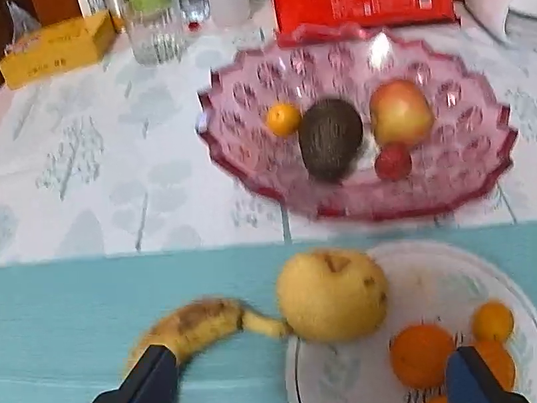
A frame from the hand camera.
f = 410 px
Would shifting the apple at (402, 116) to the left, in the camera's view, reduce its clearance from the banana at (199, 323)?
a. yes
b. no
a
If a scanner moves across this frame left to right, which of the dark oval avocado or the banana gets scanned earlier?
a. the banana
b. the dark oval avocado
a
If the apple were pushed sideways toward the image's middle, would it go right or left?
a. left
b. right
a
